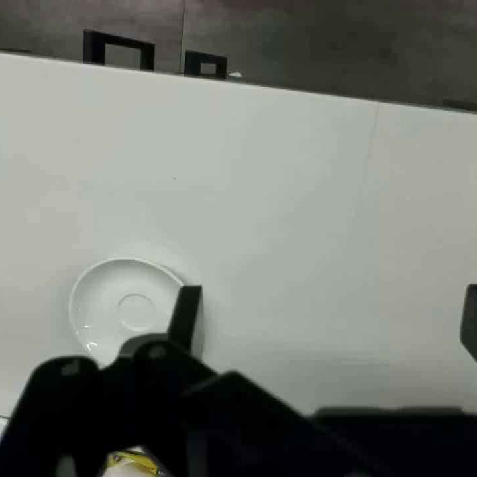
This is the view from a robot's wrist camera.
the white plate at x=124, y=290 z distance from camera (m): 0.451
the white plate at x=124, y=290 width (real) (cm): 11.1
